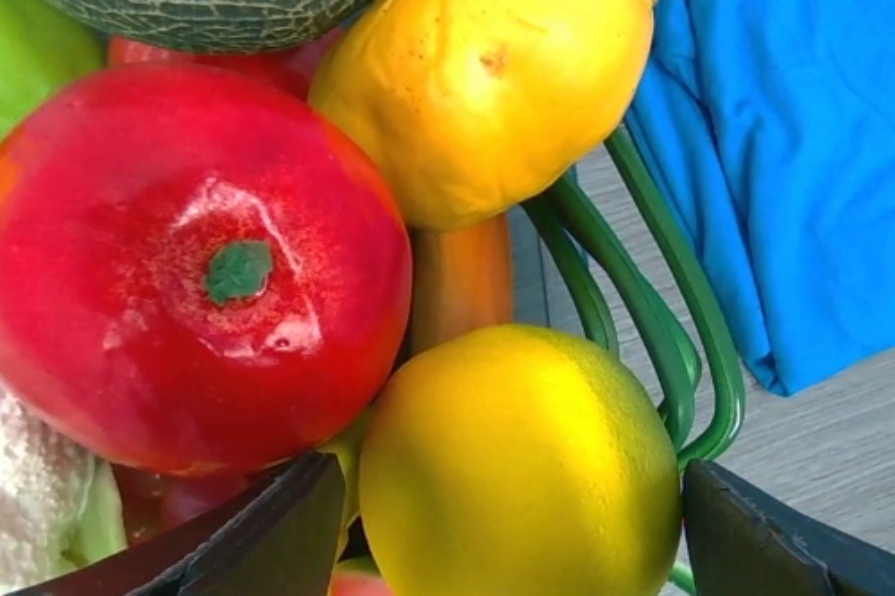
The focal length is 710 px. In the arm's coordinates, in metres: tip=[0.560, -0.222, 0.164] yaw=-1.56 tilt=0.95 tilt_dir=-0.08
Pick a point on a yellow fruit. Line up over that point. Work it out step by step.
Yellow fruit: at (521, 482)
Going straight down, the gripper lands at: (510, 474)
Error right in the image ≈ -0.002 m
Error up in the image ≈ 0.000 m
Image right, in the arm's axes = (cos(yaw), sin(yaw)) = (cos(-1.56), sin(-1.56)) = (0.011, -1.000)
Image up, in the arm's axes = (-sin(yaw), cos(yaw)) = (1.000, 0.011)
Move = error right × image right + error up × image up = -0.002 × (0.011, -1.000) + 0.000 × (1.000, 0.011) = (0.000, 0.002) m
Goal = tip + move = (0.560, -0.222) + (0.000, 0.002) = (0.560, -0.220) m
Length of the move = √(0.000² + 0.002²) = 0.002 m
Lined up to begin with (within 0.02 m)? 0.002 < 0.02, so yes
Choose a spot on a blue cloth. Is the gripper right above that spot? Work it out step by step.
Blue cloth: at (840, 115)
Going straight down, the gripper lands at: (510, 474)
Error right in the image ≈ 0.149 m
Error up in the image ≈ 0.139 m
Image right, in the arm's axes = (cos(yaw), sin(yaw)) = (cos(-1.56), sin(-1.56)) = (0.011, -1.000)
Image up, in the arm's axes = (-sin(yaw), cos(yaw)) = (1.000, 0.011)
Move = error right × image right + error up × image up = 0.149 × (0.011, -1.000) + 0.139 × (1.000, 0.011) = (0.141, -0.147) m
Goal = tip + move = (0.560, -0.222) + (0.141, -0.147) = (0.701, -0.369) m
Length of the move = √(0.141² + (-0.147)²) = 0.204 m
Lined up (within 0.02 m)? 0.204 ≥ 0.02, so no
